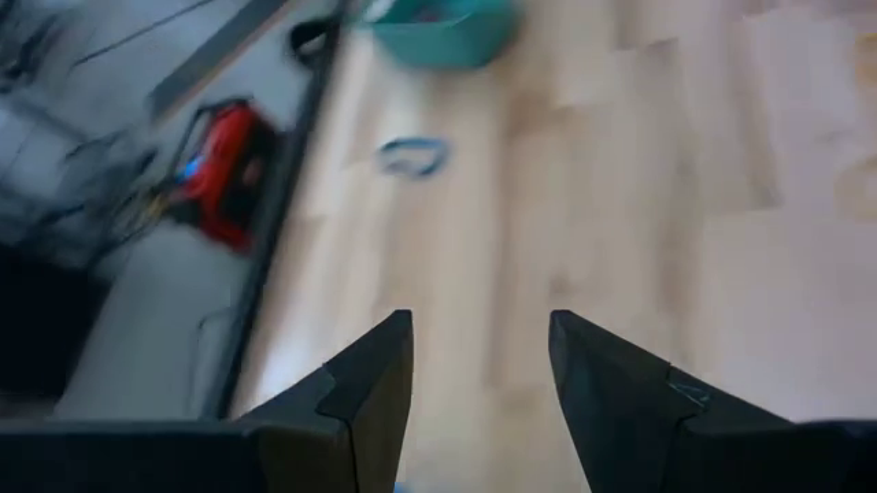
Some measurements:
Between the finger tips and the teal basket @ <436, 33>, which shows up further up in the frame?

In the frame, the teal basket @ <436, 33> appears further up.

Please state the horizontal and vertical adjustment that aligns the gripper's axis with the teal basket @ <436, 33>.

The gripper should go 0.7 in to the left and 4.0 in up.

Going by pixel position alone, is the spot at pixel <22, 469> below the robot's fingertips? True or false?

True.

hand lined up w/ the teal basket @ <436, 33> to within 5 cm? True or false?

false

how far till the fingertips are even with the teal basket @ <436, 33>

About 13.0 in along the axis.

